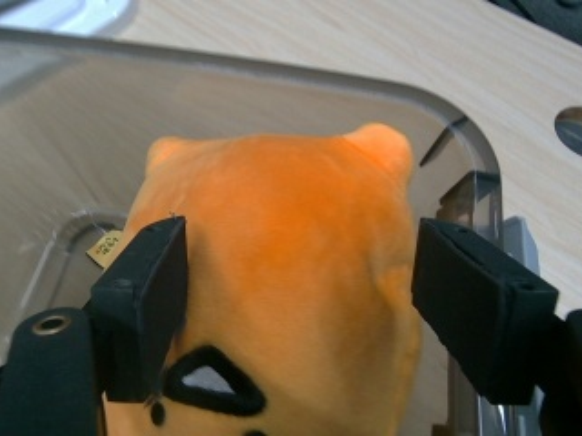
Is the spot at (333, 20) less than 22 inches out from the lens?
yes

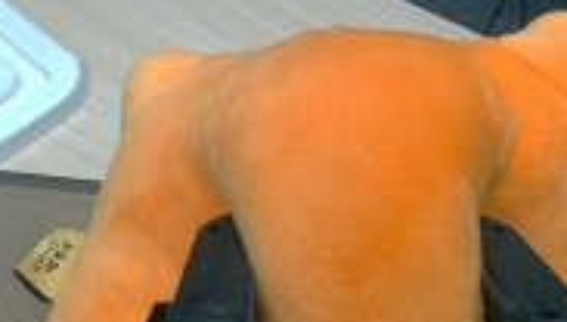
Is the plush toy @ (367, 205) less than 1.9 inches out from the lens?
no

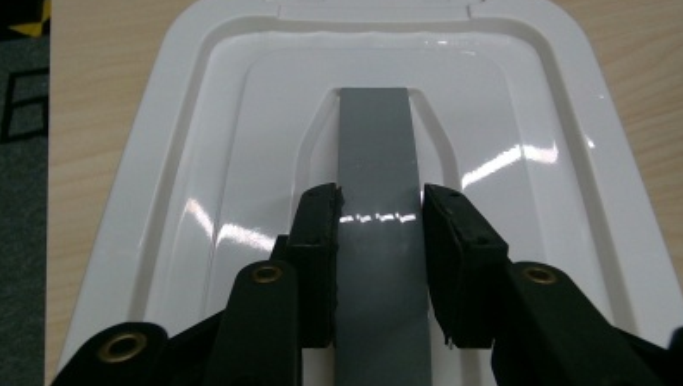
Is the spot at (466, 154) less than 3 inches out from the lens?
no

